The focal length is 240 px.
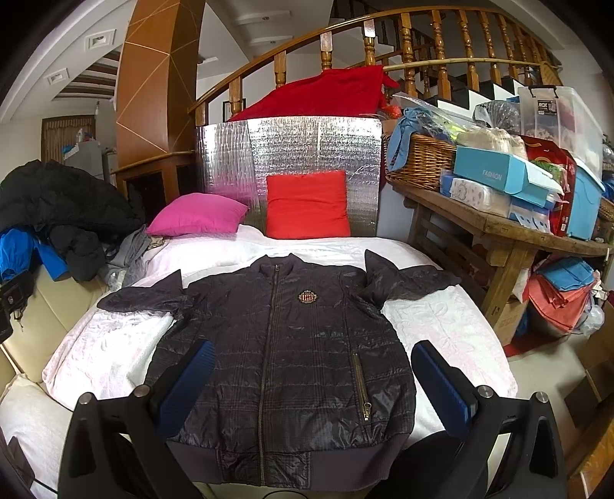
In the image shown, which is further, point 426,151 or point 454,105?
point 454,105

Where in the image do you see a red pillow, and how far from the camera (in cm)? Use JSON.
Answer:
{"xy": [307, 205], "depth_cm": 112.5}

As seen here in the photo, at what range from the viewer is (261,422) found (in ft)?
0.995

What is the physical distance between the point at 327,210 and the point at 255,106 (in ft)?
2.249

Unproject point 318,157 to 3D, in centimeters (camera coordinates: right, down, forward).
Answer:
(5.4, -57.1, 116.3)

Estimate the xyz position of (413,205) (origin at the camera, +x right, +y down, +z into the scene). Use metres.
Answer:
(0.605, -0.342, 1.231)

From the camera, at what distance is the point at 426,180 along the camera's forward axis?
0.770 metres

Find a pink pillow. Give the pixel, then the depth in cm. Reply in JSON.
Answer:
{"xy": [196, 213], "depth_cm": 84.3}

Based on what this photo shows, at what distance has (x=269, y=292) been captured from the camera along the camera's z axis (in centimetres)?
61.7

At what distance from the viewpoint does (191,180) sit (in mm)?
1131

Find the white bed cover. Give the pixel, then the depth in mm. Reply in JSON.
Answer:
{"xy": [441, 322], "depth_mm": 508}

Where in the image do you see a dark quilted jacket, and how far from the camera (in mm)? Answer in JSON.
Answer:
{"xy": [283, 346], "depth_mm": 446}

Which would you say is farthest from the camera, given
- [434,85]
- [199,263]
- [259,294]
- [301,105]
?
[434,85]

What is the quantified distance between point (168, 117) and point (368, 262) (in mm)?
1100

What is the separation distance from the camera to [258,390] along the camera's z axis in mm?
352

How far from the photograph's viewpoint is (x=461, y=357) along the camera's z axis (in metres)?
0.405

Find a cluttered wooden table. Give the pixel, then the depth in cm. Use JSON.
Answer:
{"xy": [499, 227], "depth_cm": 46.6}

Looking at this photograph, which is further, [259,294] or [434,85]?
[434,85]

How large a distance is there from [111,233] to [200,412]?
2.501ft

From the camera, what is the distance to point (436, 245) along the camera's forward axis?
1.062 m

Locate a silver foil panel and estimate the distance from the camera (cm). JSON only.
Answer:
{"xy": [288, 154], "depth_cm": 114.9}

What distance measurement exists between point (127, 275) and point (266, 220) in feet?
2.269

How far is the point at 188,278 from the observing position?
0.694 metres
